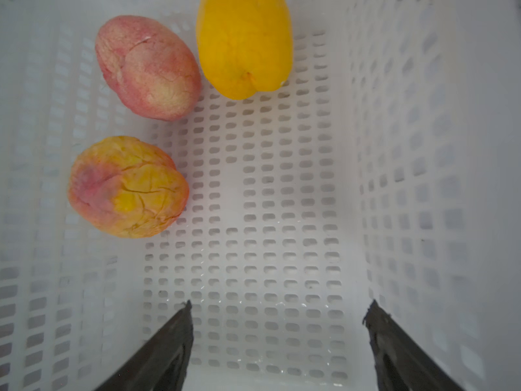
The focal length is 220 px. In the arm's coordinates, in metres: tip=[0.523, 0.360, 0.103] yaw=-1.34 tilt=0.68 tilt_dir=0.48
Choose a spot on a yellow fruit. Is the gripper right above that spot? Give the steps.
Yellow fruit: at (242, 29)
Going straight down, the gripper lands at: (300, 286)
Offset right in the picture ≈ -0.027 m
Offset up in the picture ≈ 0.148 m
Picture right, in the arm's axes = (cos(yaw), sin(yaw)) = (cos(-1.34), sin(-1.34)) = (0.229, -0.973)
Picture up, in the arm's axes = (-sin(yaw), cos(yaw)) = (0.973, 0.229)
Move = offset right × picture right + offset up × picture up = -0.027 × (0.229, -0.973) + 0.148 × (0.973, 0.229) = (0.138, 0.060) m
Goal = tip + move = (0.523, 0.360) + (0.138, 0.060) = (0.661, 0.420) m
Distance to move = √(0.138² + 0.060²) = 0.150 m
Lined up (within 0.02 m)? 0.150 ≥ 0.02, so no
